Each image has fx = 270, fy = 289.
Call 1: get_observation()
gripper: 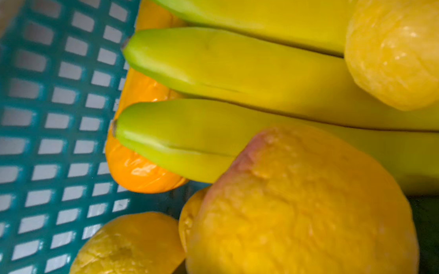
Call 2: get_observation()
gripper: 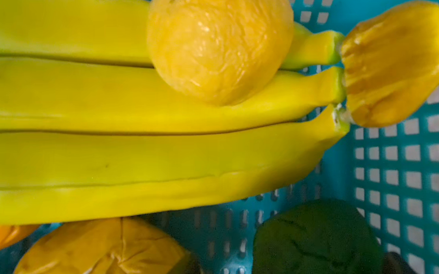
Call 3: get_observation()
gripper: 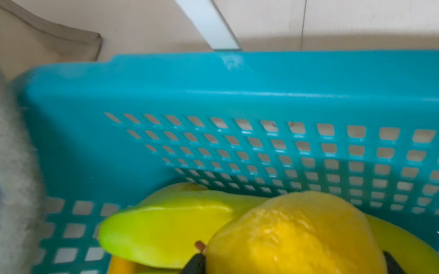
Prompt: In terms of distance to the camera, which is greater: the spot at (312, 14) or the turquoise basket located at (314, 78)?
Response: the spot at (312, 14)

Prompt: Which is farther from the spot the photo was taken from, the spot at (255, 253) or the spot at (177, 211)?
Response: the spot at (177, 211)

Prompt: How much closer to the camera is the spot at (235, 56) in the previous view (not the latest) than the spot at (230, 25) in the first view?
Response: 2.2 centimetres

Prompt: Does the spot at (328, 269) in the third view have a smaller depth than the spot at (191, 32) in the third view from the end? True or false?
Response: true

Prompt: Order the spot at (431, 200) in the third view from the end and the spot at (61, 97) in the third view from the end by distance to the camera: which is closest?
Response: the spot at (431, 200) in the third view from the end

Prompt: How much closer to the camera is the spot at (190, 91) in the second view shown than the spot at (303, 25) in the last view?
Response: 10.3 centimetres

